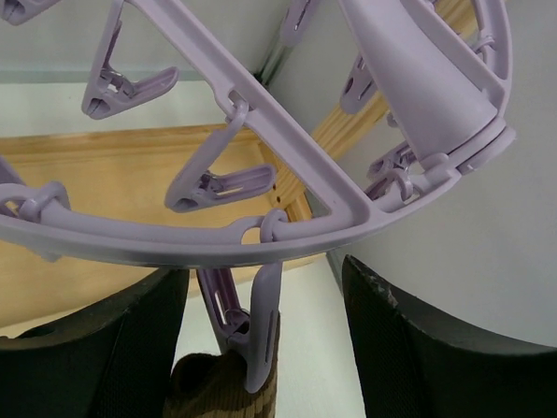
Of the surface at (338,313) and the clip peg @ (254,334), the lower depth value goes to the clip peg @ (254,334).
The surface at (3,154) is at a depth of 0.435 m.
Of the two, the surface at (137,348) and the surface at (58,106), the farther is the surface at (58,106).
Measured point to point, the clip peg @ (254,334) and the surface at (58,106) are 0.551 m apart.
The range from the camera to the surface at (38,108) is 0.512 m.
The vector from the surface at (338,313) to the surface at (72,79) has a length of 0.549 m.
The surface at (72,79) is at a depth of 0.554 m.
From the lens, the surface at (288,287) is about 0.556 m away.
